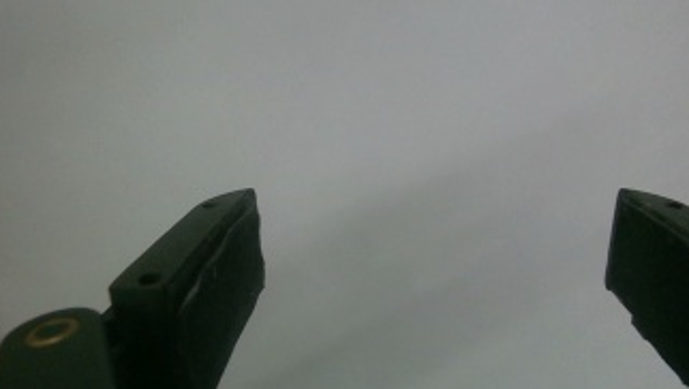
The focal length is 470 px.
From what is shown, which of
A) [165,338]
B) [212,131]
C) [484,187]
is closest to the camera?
[165,338]

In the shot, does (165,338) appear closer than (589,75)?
Yes

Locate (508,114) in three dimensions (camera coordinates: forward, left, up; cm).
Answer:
(23.7, -8.7, 4.2)

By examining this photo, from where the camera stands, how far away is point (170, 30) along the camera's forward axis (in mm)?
208

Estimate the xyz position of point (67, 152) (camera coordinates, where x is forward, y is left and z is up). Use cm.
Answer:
(20.4, 11.5, 1.8)

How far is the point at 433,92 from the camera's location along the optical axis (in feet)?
0.754

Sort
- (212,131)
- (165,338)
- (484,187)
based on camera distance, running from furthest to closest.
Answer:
(484,187) > (212,131) > (165,338)

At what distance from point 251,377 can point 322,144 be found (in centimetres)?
11.4

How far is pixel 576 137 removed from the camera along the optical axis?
0.805ft

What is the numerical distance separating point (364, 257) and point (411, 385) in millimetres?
72

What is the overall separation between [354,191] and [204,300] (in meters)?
0.154

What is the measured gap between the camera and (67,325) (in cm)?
6.7

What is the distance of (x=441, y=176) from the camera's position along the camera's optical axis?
0.233 metres

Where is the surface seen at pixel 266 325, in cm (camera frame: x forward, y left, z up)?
(22.3, 3.6, -6.2)

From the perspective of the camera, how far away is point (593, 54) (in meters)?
0.244

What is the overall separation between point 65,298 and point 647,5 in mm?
331

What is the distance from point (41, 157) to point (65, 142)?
11mm

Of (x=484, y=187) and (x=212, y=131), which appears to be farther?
(x=484, y=187)

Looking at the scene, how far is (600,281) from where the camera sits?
0.831 feet

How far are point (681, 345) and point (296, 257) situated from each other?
0.170m

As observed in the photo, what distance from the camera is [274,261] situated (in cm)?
22.2

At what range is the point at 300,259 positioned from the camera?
0.224m
